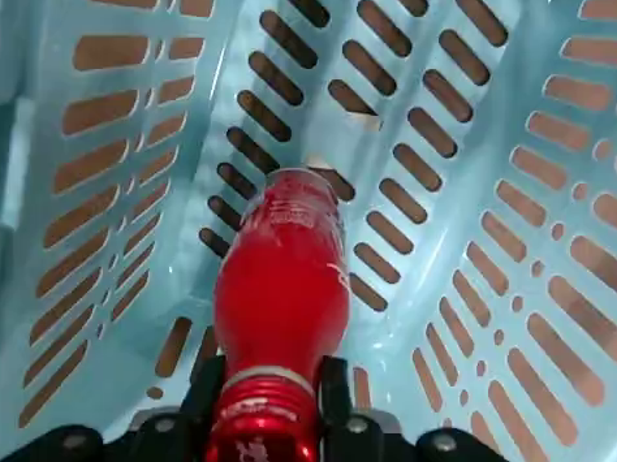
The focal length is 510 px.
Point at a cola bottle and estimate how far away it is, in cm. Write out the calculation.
Pixel: (275, 292)
Endpoints: (215, 335), (340, 341)
Apparent size = sqrt((340 - 215)^2 + (341 - 335)^2) = 125 px
Physical size ≈ 4.1 cm
Depth = focal length * physical size / apparent size = 510 * 4.1 / 125 = 16.7 cm
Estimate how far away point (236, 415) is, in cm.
11.7
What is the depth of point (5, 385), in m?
0.167
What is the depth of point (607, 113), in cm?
21.5
